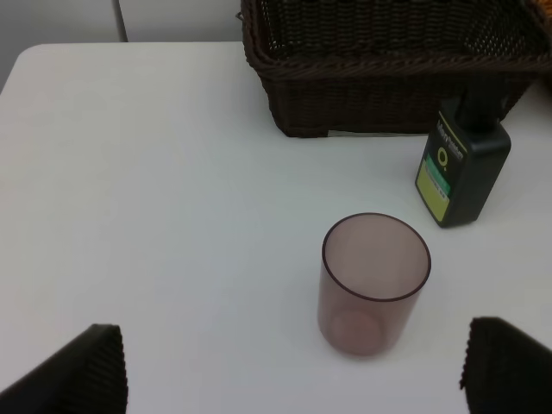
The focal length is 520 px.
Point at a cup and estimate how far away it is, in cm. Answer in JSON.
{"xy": [376, 259], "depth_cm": 37.9}
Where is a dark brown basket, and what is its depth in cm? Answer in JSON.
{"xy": [341, 65], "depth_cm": 45.2}
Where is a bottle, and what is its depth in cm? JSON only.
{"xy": [468, 146], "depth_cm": 39.1}
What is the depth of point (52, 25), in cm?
64.3
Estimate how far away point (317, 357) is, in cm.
38.0
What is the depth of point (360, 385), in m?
0.37
